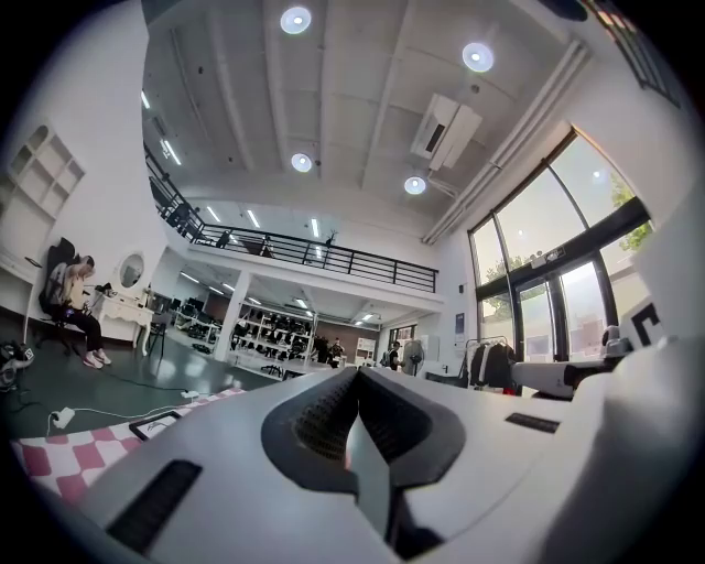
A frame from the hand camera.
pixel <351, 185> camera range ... 4.84 metres.
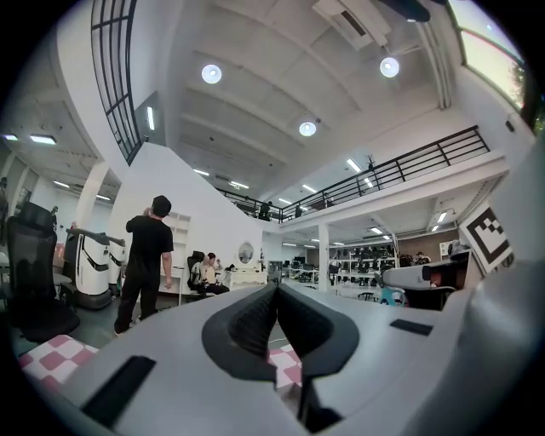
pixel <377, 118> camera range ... 2.72 metres.
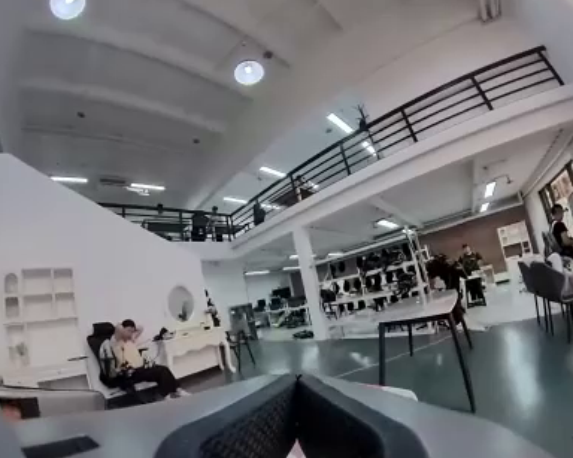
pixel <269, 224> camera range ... 4.97 metres.
